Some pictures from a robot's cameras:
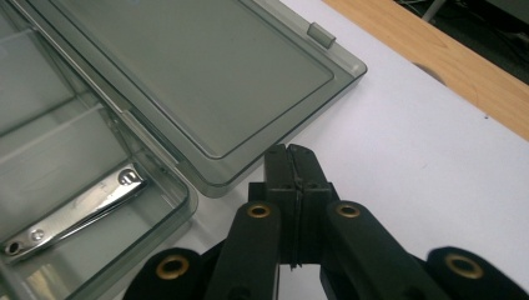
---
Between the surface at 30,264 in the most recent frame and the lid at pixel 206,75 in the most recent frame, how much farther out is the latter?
5.9 centimeters.
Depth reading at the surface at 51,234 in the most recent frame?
10.8 centimeters.
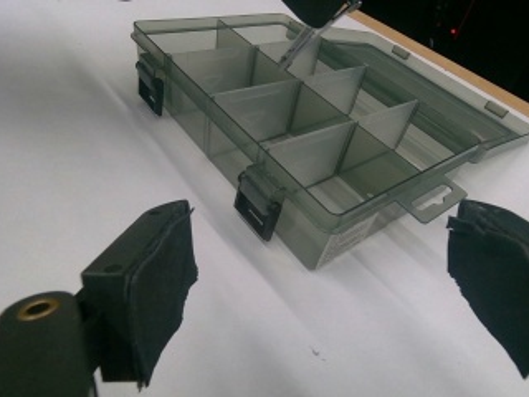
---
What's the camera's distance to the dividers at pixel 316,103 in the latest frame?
21.7 centimeters.
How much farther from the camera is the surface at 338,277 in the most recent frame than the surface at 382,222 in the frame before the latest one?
3.3 centimeters.
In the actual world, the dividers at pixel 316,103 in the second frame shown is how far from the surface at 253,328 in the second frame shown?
13.6 centimeters.
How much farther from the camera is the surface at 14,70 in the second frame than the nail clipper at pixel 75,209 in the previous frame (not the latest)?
13.7 centimeters.
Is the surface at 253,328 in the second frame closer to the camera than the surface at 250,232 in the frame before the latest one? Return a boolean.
False
